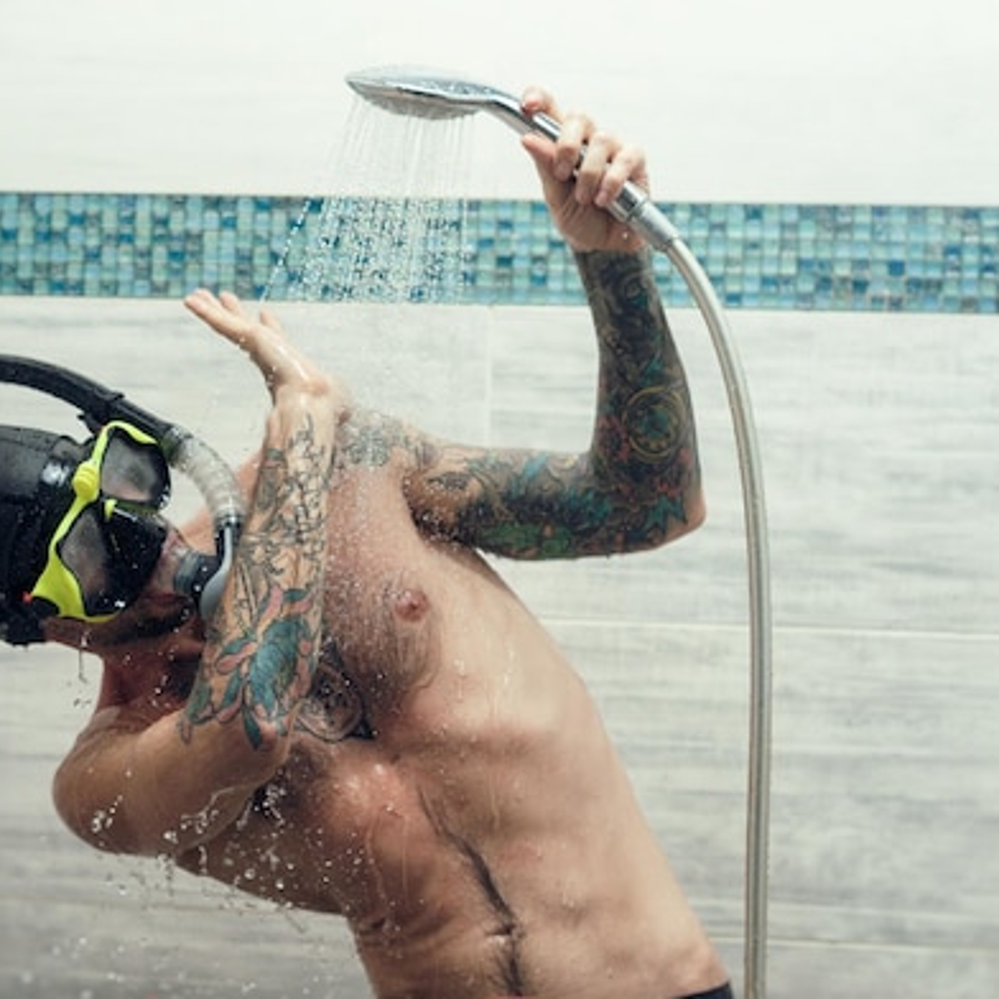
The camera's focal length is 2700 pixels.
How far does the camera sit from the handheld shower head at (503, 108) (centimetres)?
211.7 cm
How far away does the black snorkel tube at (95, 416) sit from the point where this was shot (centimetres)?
214.6 cm
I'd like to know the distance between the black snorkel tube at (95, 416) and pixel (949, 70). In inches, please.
30.8 in
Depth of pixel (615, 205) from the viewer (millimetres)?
2114 mm
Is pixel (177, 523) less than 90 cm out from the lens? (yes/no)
No
